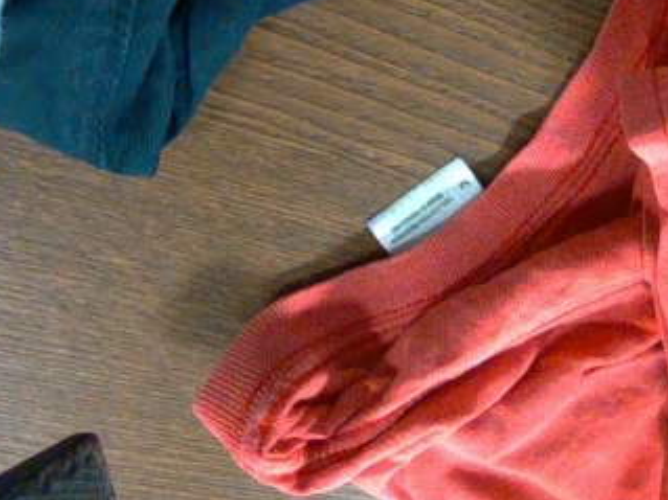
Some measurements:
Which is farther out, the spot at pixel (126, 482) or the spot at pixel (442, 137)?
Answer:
the spot at pixel (126, 482)
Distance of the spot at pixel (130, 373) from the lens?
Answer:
approximately 8 inches
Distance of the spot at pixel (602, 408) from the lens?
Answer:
approximately 8 inches
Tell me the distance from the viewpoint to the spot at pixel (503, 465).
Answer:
approximately 8 inches
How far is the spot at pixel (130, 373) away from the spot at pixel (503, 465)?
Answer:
approximately 4 inches
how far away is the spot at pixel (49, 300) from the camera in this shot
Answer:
approximately 8 inches
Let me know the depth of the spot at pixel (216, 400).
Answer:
approximately 8 inches
